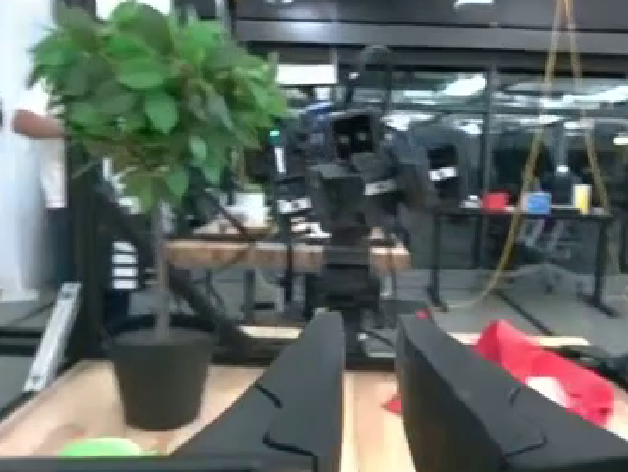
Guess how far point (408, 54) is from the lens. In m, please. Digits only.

4.90

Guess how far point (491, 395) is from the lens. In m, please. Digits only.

0.07

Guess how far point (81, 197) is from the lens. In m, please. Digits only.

0.74

